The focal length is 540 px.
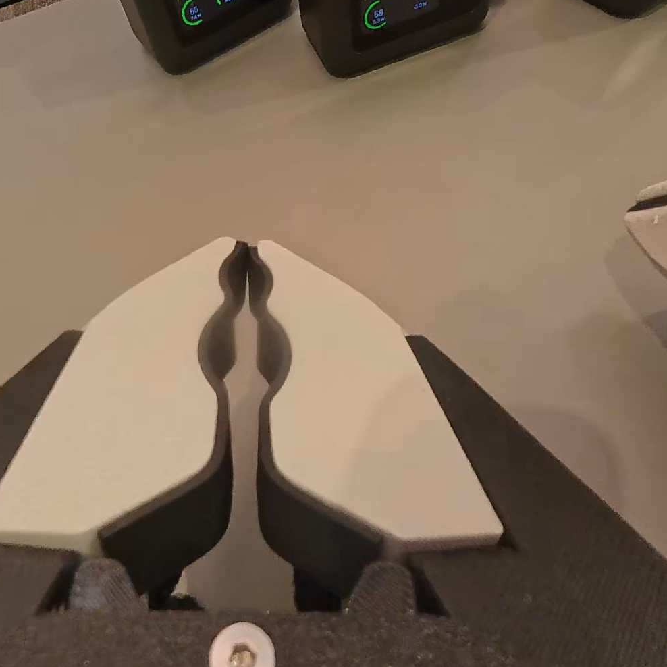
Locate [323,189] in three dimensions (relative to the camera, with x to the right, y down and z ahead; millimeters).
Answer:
(-5, -58, 212)

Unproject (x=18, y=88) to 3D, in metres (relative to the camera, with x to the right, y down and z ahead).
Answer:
(-0.165, -0.128, 0.252)

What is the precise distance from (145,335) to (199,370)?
1.3 centimetres

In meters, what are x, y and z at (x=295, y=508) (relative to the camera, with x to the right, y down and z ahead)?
(-0.006, 0.022, 0.071)

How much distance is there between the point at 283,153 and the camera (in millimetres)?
221

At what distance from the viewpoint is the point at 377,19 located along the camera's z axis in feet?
0.705

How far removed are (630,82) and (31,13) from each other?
31.0 centimetres

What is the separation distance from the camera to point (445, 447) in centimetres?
8.0

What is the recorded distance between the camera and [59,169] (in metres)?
0.226

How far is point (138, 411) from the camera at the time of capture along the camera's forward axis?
77mm

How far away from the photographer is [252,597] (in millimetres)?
154

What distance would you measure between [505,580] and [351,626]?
0.066ft

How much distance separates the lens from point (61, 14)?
276mm

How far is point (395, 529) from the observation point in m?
0.069

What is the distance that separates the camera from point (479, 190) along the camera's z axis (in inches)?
8.14
